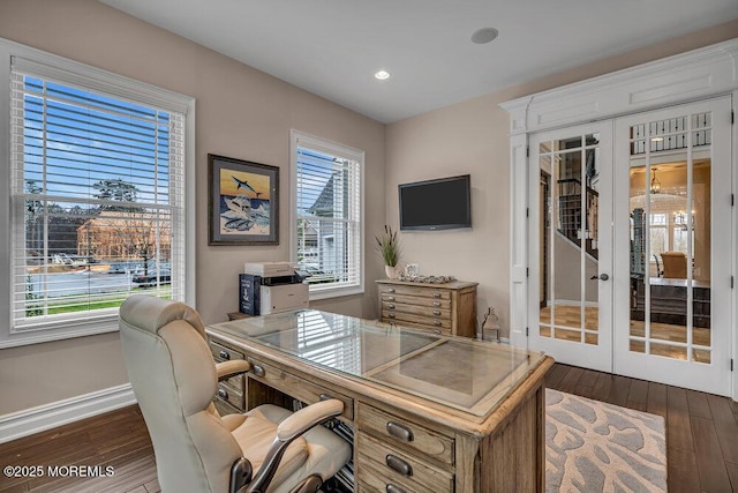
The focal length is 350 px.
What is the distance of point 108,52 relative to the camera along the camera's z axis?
8.74 ft

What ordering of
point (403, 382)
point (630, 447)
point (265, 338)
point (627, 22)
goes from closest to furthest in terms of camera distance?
point (403, 382) < point (265, 338) < point (630, 447) < point (627, 22)

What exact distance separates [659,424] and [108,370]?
407cm

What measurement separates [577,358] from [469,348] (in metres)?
2.65

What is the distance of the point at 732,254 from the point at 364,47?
3615mm

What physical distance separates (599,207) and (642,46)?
1510 mm

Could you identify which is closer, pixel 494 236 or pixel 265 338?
pixel 265 338

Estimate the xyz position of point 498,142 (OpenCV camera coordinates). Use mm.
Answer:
(1545, -1236, 4129)

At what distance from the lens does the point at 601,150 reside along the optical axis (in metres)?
3.47

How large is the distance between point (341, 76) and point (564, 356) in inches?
151

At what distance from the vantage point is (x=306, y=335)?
6.23ft

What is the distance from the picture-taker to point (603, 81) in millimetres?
3371

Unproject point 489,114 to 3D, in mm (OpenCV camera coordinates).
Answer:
(1459, -1592, 4199)

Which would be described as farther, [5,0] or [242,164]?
[242,164]

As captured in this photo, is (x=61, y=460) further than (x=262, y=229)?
No

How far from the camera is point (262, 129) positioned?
12.1ft

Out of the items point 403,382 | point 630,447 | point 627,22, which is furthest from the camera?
point 627,22

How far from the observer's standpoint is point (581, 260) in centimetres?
359

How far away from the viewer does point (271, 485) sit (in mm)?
1154

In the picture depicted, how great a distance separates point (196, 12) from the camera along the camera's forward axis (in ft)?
8.96

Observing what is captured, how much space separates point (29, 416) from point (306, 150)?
3.36 meters

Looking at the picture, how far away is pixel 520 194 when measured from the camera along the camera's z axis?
3.91 m

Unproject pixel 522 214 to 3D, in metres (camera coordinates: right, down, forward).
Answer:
(1.73, -0.36, 3.90)
